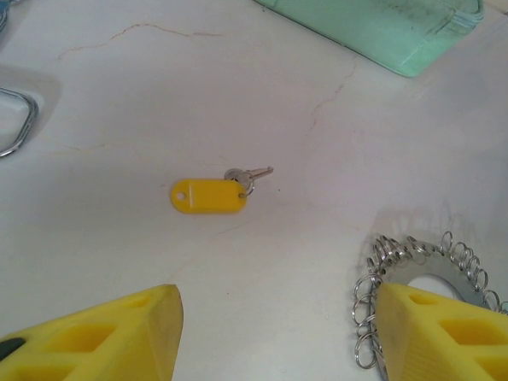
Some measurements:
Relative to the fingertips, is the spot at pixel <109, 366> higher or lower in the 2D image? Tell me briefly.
In the 2D image, the spot at pixel <109, 366> appears lower than the fingertips.

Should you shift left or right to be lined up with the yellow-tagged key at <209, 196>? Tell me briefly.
Left, no doubt.

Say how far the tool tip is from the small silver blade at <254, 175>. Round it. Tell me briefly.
It's 6 inches.

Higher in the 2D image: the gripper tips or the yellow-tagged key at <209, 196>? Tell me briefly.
The yellow-tagged key at <209, 196> is higher in the 2D image.

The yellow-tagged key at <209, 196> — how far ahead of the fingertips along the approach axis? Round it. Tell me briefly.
About 5 inches, forward only.

